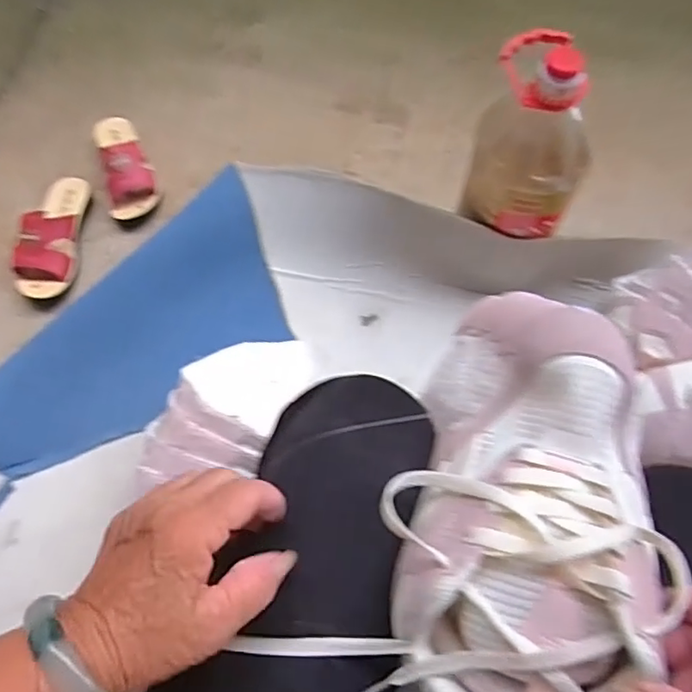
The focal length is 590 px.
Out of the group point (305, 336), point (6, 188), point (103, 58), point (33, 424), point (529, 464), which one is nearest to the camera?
point (529, 464)

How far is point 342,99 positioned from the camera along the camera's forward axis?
1111 mm

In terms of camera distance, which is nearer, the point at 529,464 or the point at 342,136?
the point at 529,464

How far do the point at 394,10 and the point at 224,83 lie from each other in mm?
413

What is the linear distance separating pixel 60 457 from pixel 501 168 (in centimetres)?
70.4

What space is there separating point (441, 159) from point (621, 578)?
0.876 meters

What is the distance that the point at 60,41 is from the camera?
45.48 inches

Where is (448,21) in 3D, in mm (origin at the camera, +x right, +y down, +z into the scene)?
(220, -695, 1254)

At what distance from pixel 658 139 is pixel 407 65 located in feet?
1.828

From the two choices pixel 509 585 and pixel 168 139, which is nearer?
pixel 509 585

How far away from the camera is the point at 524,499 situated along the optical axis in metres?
0.293

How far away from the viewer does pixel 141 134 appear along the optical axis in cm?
108.0

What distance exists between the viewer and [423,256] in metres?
0.870

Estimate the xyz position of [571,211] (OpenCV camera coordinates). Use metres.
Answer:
(0.376, -0.224, 0.975)

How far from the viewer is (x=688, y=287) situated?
0.802m

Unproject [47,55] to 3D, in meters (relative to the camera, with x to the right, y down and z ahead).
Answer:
(-0.582, -0.567, 1.144)

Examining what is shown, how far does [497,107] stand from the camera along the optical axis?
753 mm

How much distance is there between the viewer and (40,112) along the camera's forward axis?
3.533 feet

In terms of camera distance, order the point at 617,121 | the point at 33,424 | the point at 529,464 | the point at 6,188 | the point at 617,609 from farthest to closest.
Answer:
the point at 617,121 → the point at 6,188 → the point at 33,424 → the point at 529,464 → the point at 617,609

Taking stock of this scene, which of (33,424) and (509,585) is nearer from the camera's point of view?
(509,585)

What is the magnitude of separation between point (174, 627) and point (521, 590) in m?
0.163

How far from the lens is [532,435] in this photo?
31.6 centimetres

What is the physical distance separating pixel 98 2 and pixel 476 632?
1.394m
